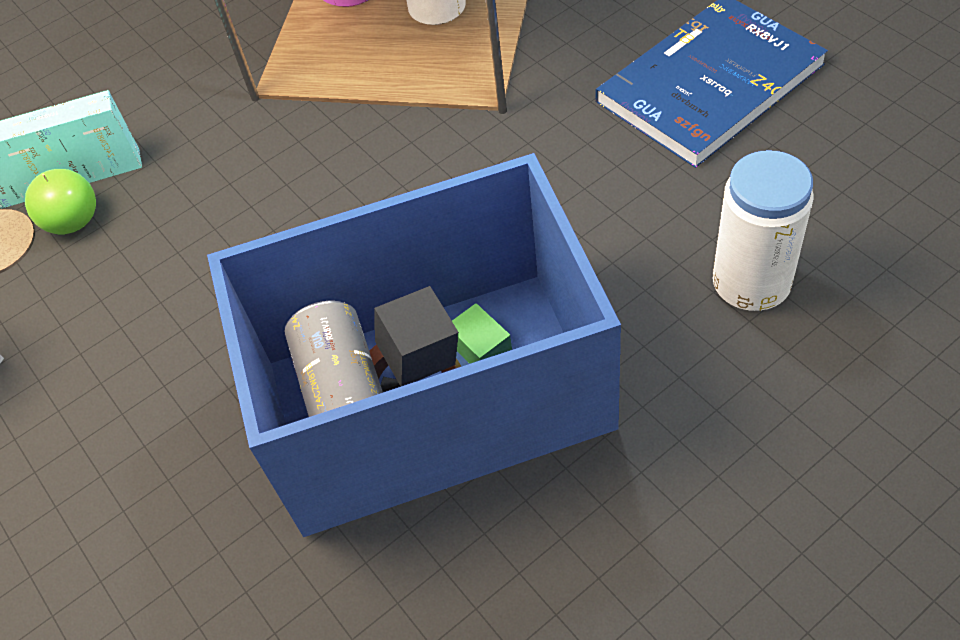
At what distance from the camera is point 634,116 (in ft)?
3.768

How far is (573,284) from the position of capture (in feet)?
2.908

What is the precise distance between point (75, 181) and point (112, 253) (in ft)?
0.282

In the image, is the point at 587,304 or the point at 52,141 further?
the point at 52,141

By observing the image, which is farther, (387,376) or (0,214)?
(0,214)

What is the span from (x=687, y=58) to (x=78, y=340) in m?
0.738

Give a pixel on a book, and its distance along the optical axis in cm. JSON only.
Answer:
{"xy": [710, 79], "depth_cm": 116.1}

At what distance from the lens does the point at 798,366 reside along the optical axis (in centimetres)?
96.3

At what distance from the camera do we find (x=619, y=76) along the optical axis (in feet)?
3.865

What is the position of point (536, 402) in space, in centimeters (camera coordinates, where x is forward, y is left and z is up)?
(85.8, -4.7, -6.9)

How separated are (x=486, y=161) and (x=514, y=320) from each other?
0.729 ft

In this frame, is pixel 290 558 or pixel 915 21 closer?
pixel 290 558

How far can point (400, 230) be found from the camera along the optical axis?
3.046 feet

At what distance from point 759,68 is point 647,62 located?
0.412 ft

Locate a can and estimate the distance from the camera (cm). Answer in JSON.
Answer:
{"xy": [330, 356], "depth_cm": 87.0}

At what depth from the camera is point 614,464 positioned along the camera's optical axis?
36.38 inches

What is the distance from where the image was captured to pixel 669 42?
1.202 meters

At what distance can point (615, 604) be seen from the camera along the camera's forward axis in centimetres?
85.2

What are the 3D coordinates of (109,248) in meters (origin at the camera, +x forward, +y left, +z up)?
(1.133, 0.408, 0.079)
